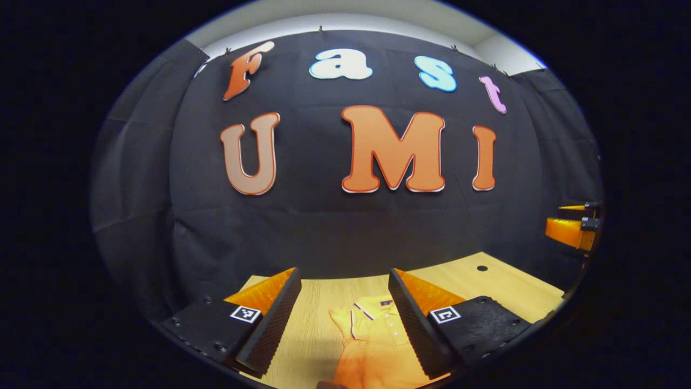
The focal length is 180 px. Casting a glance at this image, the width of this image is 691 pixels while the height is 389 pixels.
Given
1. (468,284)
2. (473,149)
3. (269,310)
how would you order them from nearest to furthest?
(269,310) → (468,284) → (473,149)

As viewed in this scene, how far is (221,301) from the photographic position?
6.2 cm

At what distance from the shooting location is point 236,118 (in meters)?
0.50

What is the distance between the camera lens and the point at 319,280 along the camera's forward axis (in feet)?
2.07

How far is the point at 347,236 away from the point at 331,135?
399mm

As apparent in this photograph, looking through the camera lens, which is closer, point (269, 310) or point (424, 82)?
point (269, 310)

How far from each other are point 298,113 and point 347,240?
21.31 inches

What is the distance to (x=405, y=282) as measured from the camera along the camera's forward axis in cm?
11.5

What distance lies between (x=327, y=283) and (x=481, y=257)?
791mm

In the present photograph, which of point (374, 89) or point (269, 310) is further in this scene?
point (374, 89)

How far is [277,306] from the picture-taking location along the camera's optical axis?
3.13 inches

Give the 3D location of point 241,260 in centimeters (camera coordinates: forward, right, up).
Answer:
(59.8, -44.4, -29.3)

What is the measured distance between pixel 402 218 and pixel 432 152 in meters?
0.30

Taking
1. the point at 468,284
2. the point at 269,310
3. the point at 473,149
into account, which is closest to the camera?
the point at 269,310

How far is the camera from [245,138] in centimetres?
51.3

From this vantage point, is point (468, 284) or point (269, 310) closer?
point (269, 310)

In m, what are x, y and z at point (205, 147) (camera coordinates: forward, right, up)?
(0.503, -0.575, 0.243)

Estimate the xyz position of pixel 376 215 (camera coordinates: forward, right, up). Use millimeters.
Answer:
(597, 109, -65)

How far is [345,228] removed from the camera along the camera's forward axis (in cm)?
59.9

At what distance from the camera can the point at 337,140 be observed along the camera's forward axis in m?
0.54

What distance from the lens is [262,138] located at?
1.694 ft

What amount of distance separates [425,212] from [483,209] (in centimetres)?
36.5

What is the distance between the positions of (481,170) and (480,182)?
0.06 meters
